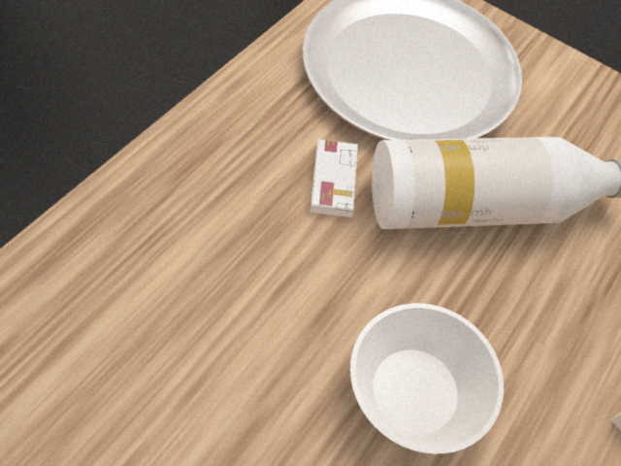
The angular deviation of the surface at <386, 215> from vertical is 0°.
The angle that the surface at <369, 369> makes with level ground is 62°.
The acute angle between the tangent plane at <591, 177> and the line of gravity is 49°.
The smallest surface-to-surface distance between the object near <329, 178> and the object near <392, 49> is 12 millimeters.
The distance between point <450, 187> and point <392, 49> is 200 millimeters.
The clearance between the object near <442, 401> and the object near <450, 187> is 66 millimeters.
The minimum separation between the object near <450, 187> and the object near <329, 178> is 13 millimeters.
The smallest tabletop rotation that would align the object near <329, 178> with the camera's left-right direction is 85°.
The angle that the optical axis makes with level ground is 58°.
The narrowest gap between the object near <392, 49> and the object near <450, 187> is 18 millimeters.
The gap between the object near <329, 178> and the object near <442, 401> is 97 millimeters.
